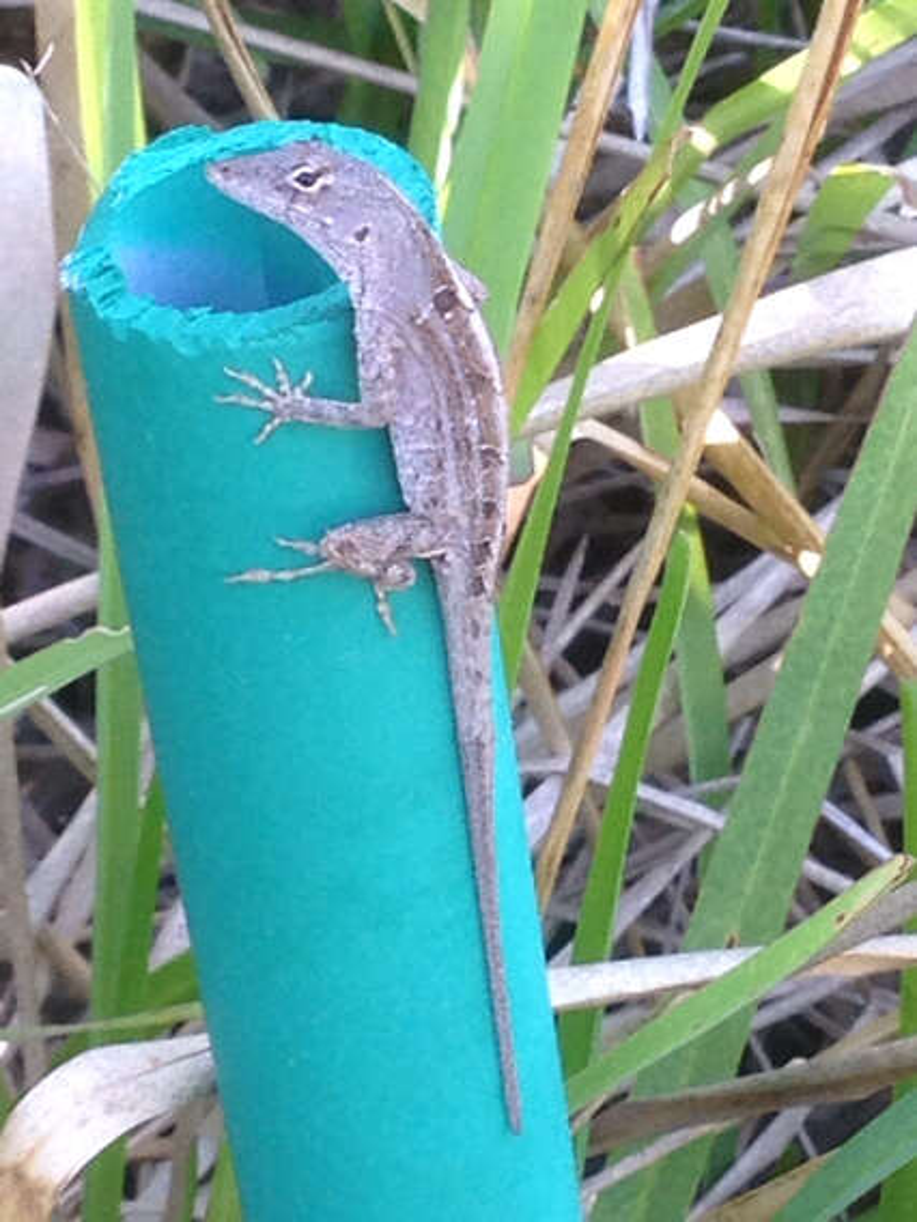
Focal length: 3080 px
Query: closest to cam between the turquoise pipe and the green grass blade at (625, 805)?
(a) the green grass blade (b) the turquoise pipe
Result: (b)
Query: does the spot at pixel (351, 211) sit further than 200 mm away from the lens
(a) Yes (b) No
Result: (a)
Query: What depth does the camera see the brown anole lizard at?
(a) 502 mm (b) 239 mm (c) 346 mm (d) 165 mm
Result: (c)
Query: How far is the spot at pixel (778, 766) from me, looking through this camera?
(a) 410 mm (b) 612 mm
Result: (a)
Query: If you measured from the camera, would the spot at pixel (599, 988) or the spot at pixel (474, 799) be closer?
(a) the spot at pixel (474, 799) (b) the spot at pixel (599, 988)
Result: (a)
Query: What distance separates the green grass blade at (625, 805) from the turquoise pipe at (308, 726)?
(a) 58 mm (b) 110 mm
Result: (b)
